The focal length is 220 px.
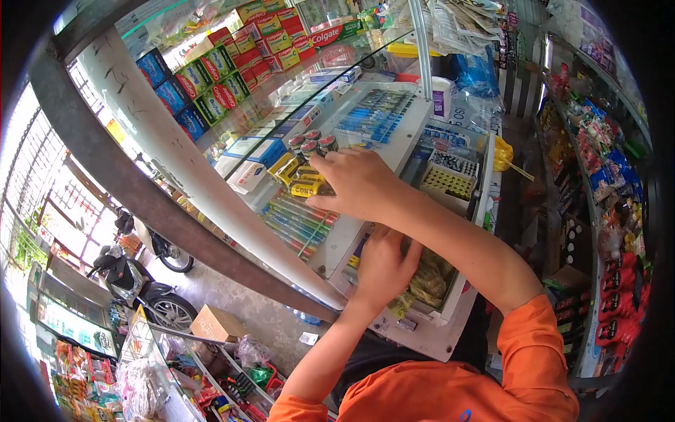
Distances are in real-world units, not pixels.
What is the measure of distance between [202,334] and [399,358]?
134.7 cm

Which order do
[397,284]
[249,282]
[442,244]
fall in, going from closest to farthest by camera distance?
[249,282] < [442,244] < [397,284]

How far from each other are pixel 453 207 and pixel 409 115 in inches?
9.61

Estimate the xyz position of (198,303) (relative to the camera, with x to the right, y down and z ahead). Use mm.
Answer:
(-1162, 811, 1528)

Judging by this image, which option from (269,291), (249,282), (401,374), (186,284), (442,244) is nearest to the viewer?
(249,282)

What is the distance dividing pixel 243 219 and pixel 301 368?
0.868 feet

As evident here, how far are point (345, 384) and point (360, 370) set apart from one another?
54mm

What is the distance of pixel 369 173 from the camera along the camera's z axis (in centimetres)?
25.4

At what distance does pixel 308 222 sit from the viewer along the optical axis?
1.184ft

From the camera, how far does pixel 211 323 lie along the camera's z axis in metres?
1.150

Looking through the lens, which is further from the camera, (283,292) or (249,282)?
(283,292)

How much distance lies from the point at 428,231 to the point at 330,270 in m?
0.154

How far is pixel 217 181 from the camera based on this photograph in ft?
0.425

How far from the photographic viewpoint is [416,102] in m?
0.488

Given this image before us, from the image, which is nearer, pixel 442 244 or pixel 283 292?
pixel 283 292

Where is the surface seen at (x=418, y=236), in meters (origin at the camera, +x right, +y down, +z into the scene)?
(0.101, 0.028, 0.232)

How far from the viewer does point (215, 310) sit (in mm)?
1331

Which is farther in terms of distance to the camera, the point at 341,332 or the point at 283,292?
the point at 341,332

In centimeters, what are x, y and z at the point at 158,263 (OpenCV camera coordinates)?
(-241.0, 71.9, 227.3)

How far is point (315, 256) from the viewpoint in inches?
12.97

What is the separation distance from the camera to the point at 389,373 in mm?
361

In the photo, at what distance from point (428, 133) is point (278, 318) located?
57.42 inches

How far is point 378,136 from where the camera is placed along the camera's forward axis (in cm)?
43.8
